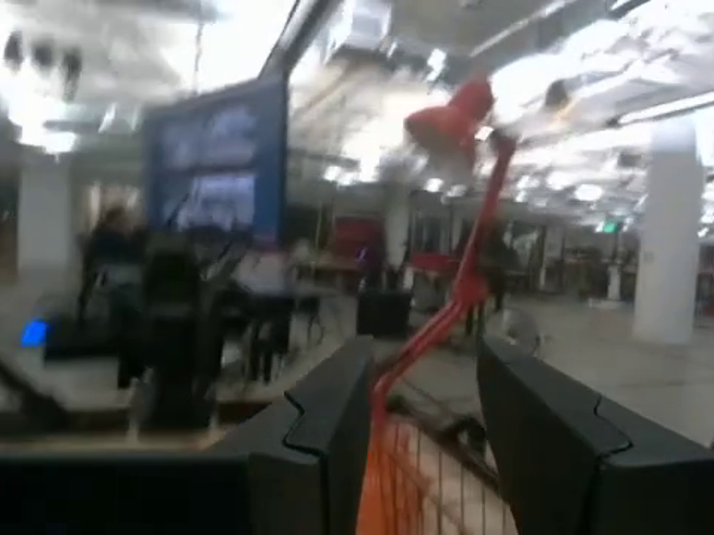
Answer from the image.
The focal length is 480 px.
Can you measure the surface at <403, 58> to the surface at <629, 113>?
A. 4.74 metres B. 1.18 metres C. 2.98 metres D. 1.88 metres
D
Can you measure the surface at <577, 147> to the surface at <122, 427>?
A. 2.56 metres B. 4.20 metres
B
Can you measure the surface at <6, 235> to the surface at <662, 211>?
A. 2.44 metres B. 4.92 metres
B
Which of the surface at <33, 335> and the surface at <662, 211> is at the greater distance from the camera?
A. the surface at <662, 211> B. the surface at <33, 335>
A
Guess how far the surface at <6, 235> is from the lens.
A. 0.91 metres B. 1.78 metres C. 3.48 metres
C
